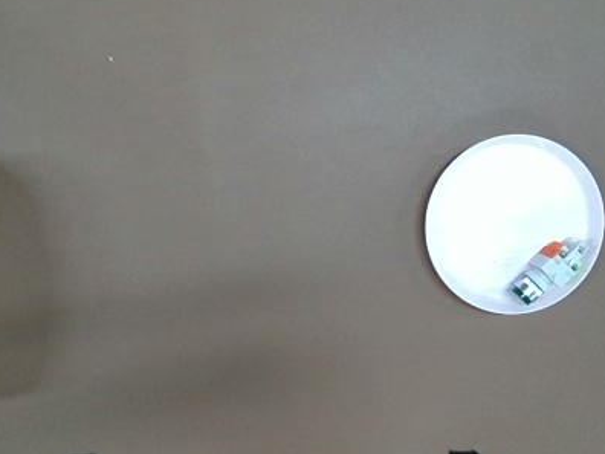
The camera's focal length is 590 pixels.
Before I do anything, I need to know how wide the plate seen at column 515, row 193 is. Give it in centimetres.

18.6

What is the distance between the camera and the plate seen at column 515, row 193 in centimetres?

61.3

